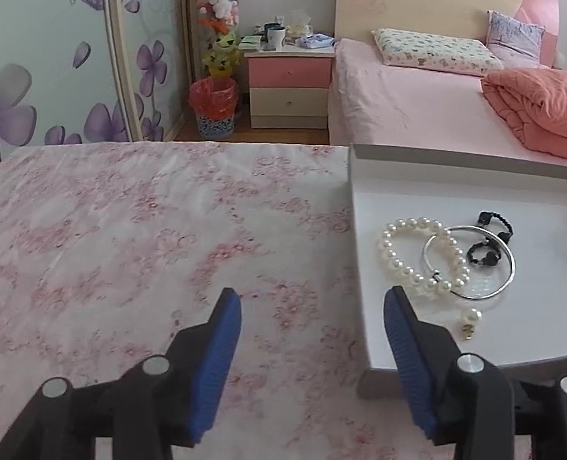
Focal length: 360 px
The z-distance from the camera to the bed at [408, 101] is 48 inches.
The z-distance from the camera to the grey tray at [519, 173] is 12 inches.
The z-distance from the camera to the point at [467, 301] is 8 inches.
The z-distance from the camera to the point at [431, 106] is 48 inches.
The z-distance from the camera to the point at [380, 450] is 6 inches.
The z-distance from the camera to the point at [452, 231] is 10 inches.
